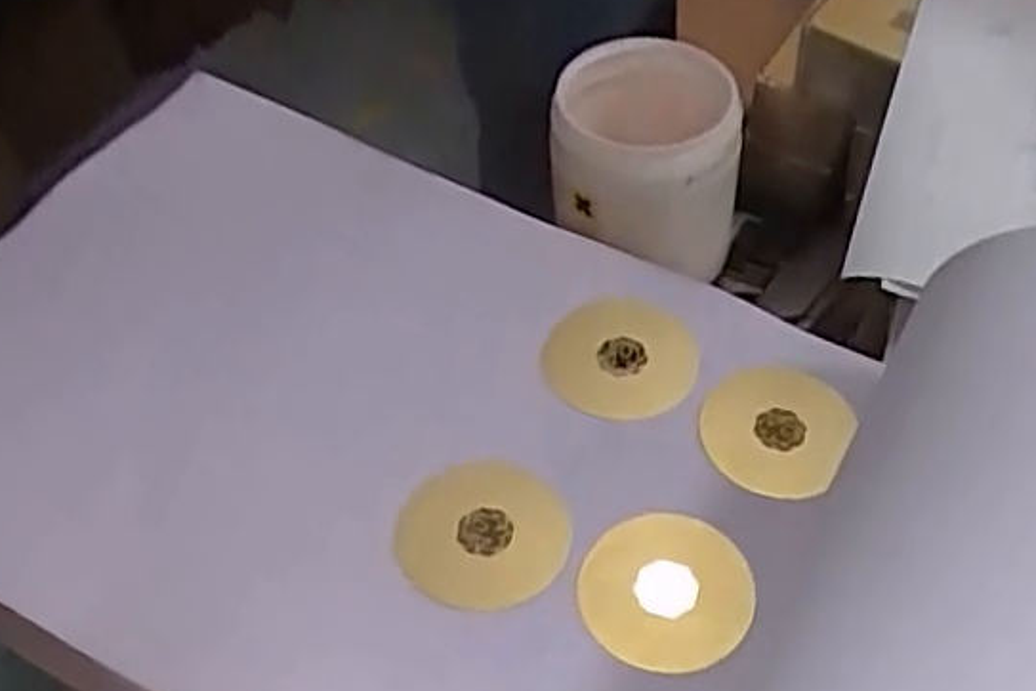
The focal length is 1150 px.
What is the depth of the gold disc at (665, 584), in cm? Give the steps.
Edges: (575, 593), (755, 593)
Actual size ≈ 6.1 cm
Apparent size = 755 − 575 = 180 px
Distance = focal length × actual size / apparent size = 1150 × 6.1 / 180 = 39.0 cm
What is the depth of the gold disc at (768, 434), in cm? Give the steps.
Edges: (699, 429), (856, 429)
Actual size ≈ 6.0 cm
Apparent size = 856 − 699 = 157 px
Distance = focal length × actual size / apparent size = 1150 × 6.0 / 157 = 43.9 cm
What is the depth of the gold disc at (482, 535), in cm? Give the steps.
Edges: (393, 535), (571, 535)
Actual size ≈ 6.3 cm
Apparent size = 571 − 393 = 178 px
Distance = focal length × actual size / apparent size = 1150 × 6.3 / 178 = 40.7 cm
